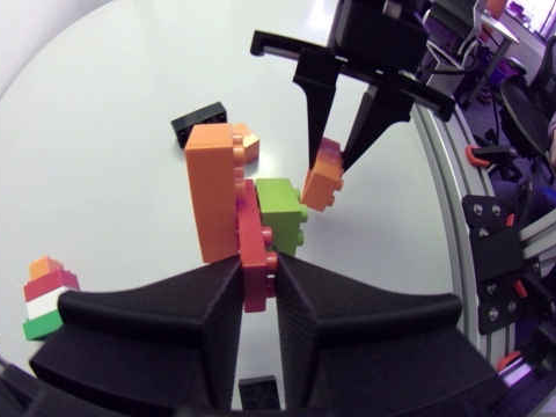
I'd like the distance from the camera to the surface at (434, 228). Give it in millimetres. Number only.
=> 275
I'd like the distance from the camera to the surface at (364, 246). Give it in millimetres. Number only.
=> 260
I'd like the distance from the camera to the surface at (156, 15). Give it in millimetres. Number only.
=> 430
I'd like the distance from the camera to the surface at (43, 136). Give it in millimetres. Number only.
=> 278
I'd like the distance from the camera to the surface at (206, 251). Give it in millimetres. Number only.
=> 155
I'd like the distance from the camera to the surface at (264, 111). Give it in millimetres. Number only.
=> 321
